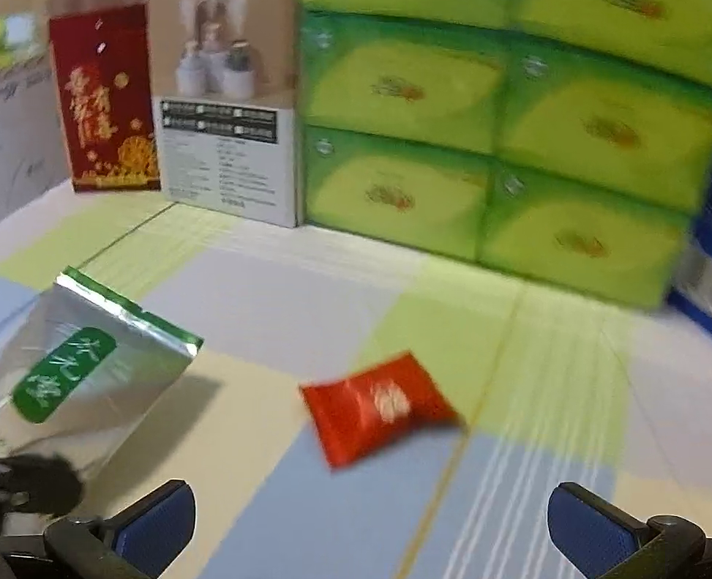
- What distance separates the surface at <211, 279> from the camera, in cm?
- approximately 35.4 centimeters
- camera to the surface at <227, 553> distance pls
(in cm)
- approximately 19.3 centimeters
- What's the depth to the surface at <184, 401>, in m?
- approximately 0.262 meters
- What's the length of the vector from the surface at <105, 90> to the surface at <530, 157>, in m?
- approximately 0.337 meters
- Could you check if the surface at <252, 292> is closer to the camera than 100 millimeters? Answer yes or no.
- no
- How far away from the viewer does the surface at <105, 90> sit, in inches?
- approximately 15.9 inches
